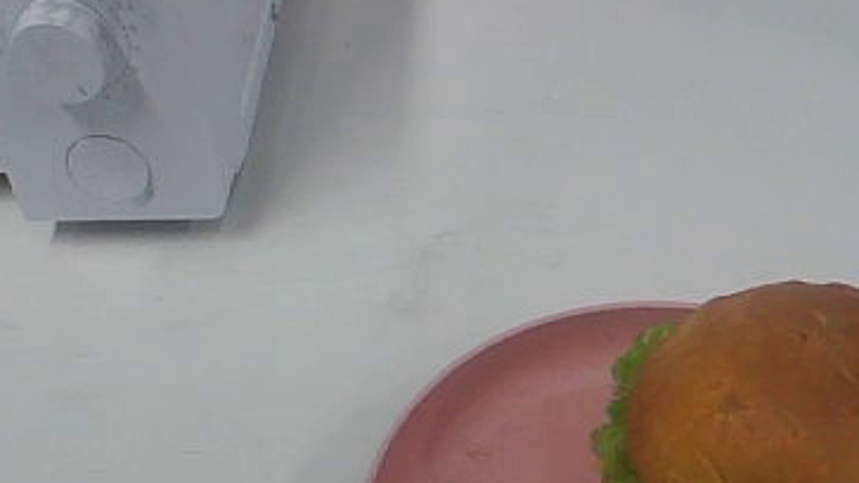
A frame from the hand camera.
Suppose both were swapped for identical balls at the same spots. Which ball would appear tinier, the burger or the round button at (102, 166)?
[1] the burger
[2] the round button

[2] the round button

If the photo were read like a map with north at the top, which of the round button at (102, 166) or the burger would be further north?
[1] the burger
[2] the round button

[2] the round button

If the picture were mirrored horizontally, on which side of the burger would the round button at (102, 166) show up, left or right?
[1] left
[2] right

[2] right

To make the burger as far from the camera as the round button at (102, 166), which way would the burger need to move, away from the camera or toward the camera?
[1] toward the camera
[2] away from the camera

[2] away from the camera

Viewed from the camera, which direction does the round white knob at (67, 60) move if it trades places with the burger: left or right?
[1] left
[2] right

[2] right

